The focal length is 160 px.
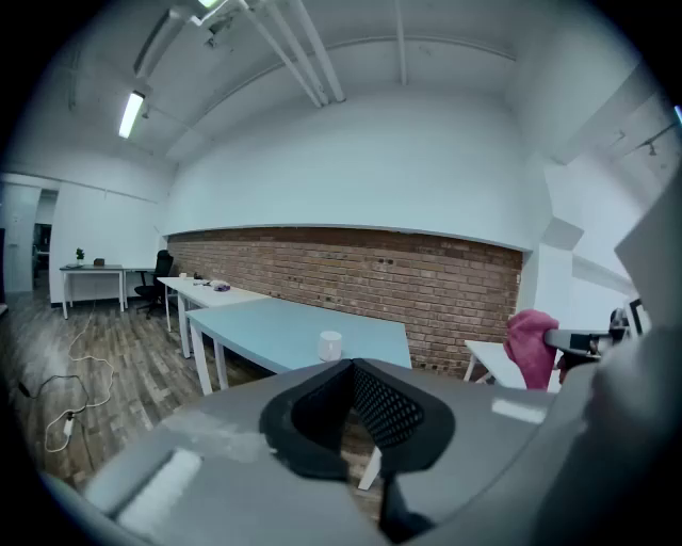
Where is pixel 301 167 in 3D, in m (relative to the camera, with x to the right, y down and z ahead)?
(-0.393, -0.960, 1.232)

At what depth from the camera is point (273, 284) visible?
4.770 feet

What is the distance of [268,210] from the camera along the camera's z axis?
133.2 cm

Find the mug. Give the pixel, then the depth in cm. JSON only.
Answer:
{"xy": [331, 347], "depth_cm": 53.6}

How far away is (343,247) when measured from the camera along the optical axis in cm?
125.2

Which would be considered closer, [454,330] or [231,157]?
[454,330]

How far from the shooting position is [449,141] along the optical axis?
0.875 meters

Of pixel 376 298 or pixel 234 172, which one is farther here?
pixel 234 172

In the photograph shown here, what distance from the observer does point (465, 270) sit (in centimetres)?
99.5

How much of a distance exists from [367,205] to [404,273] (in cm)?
55.3

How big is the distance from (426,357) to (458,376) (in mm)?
330

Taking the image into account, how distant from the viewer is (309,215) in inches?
47.34

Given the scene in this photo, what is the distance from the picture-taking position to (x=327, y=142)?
1159mm

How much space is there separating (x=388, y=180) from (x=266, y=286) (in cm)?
139.5

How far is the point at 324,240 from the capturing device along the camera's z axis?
4.260ft

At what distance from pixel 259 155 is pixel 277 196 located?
0.712 metres

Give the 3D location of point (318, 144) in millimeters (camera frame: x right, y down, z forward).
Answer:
(-246, -1179, 1185)
